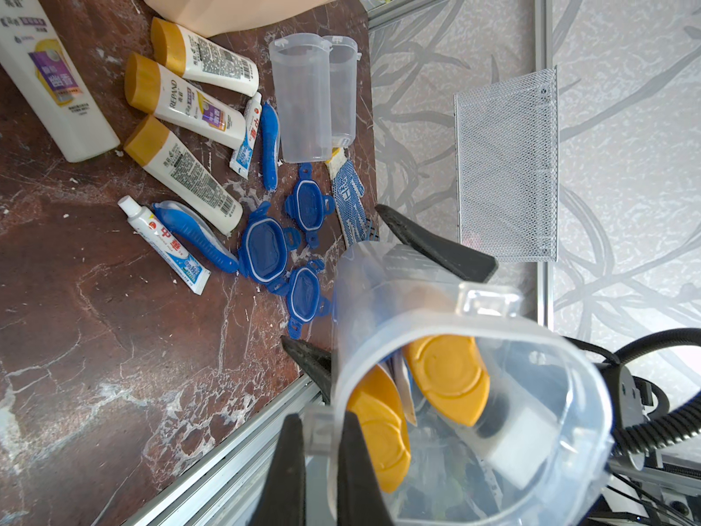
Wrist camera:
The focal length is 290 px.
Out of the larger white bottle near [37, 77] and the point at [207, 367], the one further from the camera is the point at [207, 367].
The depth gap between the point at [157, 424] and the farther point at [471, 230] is 44cm.
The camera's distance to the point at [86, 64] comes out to 21cm.
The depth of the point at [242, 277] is 36cm.
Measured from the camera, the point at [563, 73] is 68cm away.
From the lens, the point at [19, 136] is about 18cm away.
